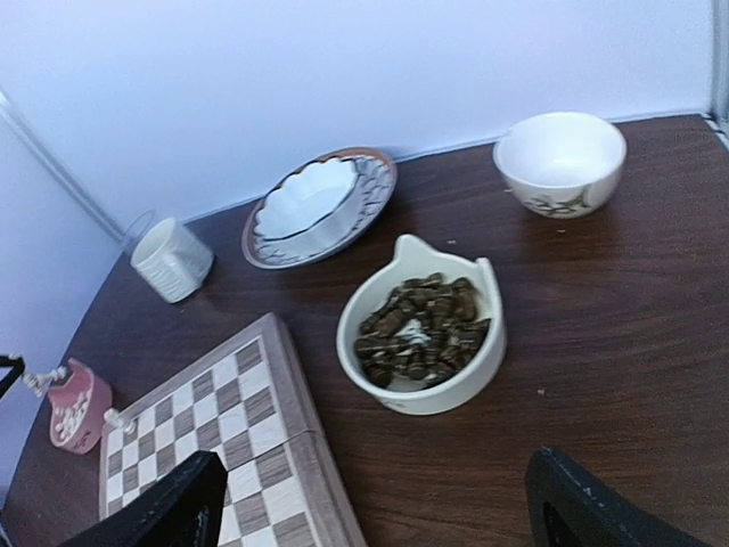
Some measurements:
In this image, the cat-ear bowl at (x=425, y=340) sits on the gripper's right.
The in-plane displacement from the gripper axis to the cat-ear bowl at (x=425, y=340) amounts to 40 mm right and 79 mm down.
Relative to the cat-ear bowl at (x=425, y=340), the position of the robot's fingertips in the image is lower.
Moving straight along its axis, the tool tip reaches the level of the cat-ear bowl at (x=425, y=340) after 185 mm.
